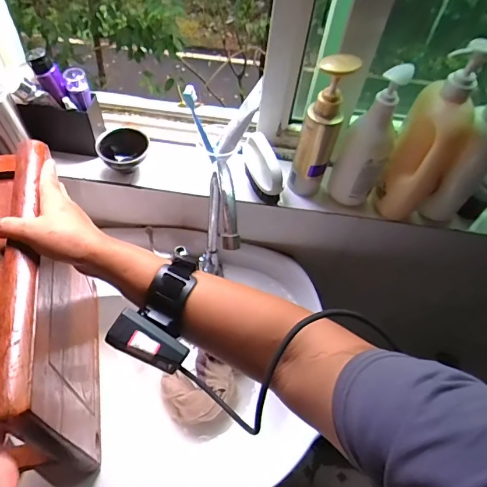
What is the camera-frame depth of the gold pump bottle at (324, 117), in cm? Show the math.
Opposite edges: (343, 54), (296, 194)
True size parallel to the image plane ≈ 22.1 cm
Size in the image = √((343 − 296)² + (194 − 54)²) = 148 px
Focal length ≈ 410 px
Depth = focal length × true size ÷ size in the image = 410 × 22.1 ÷ 148 = 61.2 cm
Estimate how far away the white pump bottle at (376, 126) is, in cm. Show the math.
Opposite edges: (402, 63), (343, 205)
True size parallel to the image plane ≈ 22.4 cm
Size in the image = √((402 − 343)² + (205 − 63)²) = 154 px
Depth = focal length × true size ÷ size in the image = 410 × 22.4 ÷ 154 = 59.6 cm
